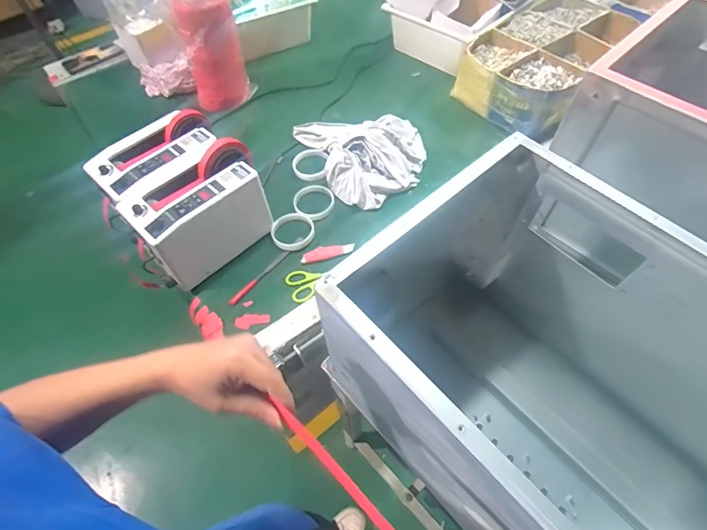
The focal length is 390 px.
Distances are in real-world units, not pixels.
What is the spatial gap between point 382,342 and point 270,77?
3.269ft

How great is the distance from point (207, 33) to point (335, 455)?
119.2 cm

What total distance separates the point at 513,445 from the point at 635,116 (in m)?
0.482

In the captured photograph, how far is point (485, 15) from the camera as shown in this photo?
1.007m

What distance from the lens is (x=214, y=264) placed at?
28.25 inches

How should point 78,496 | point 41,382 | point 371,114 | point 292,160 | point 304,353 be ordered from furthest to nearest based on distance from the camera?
point 371,114
point 292,160
point 304,353
point 41,382
point 78,496

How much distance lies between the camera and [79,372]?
344 mm

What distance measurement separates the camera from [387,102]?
1020 millimetres

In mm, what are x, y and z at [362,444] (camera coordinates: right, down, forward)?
(26, 522, 1146)

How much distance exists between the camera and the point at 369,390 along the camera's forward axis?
46.2cm

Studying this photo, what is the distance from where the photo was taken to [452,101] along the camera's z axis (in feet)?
3.283

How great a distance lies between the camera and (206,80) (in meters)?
0.956

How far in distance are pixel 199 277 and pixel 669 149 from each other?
29.06 inches

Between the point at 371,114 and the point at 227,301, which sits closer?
the point at 227,301

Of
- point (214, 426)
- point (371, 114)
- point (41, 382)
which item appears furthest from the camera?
point (214, 426)

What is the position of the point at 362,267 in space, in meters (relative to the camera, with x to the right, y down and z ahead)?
(0.009, 0.003, 0.371)

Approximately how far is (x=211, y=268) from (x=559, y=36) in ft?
3.021

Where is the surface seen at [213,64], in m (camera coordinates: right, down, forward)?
(-0.335, -0.478, 0.940)

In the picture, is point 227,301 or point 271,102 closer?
point 227,301

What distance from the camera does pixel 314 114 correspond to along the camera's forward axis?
0.995m

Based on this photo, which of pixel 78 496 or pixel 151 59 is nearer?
pixel 78 496

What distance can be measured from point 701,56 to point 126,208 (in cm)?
97.9

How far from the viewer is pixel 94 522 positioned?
9.83 inches
